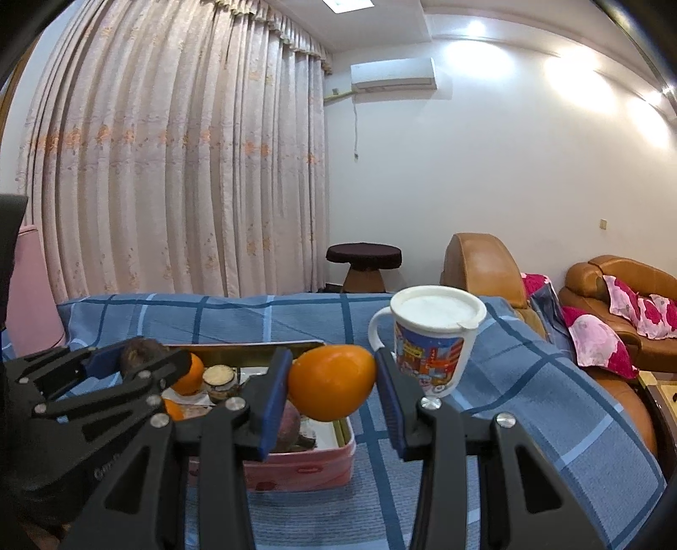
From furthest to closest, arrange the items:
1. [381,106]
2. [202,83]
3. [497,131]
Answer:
[381,106], [497,131], [202,83]

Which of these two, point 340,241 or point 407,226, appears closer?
point 407,226

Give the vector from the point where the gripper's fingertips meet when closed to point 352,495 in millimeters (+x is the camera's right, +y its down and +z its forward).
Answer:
(15, 113, 15)

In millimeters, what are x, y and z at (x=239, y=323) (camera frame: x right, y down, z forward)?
(-123, 45, 334)

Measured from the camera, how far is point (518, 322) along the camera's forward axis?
0.897 feet

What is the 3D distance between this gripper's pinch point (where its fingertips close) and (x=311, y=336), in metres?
0.198

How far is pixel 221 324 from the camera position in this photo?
13.10 inches

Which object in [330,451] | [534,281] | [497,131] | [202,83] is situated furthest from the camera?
[497,131]

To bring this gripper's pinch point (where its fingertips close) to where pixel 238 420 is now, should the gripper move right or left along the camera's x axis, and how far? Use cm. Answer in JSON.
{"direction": "left", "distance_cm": 3.0}

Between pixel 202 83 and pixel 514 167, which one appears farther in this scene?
pixel 514 167

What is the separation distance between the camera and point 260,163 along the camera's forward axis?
1.619 meters

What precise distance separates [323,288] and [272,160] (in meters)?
1.396

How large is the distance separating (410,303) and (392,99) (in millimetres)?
2563

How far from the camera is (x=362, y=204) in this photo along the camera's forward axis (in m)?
2.452

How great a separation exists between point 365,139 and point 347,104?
46.2 cm

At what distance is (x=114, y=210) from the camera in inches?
33.04

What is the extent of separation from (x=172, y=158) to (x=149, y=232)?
1.338ft

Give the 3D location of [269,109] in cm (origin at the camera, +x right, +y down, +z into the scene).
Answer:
(-45.3, -134.9, 156.0)

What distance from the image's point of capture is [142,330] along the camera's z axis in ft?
1.037

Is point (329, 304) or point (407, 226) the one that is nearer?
point (329, 304)

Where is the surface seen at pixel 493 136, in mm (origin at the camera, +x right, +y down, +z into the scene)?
(1453, -1362, 1669)

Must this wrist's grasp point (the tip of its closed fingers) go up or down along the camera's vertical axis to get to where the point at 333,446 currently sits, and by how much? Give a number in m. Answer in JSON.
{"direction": "down", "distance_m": 0.095}

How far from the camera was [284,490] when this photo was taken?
0.475 feet

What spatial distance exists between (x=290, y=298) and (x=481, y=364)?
267 mm

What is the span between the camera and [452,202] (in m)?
2.070

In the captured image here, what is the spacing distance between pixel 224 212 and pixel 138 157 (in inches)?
25.15

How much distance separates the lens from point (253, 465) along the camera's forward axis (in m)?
0.133
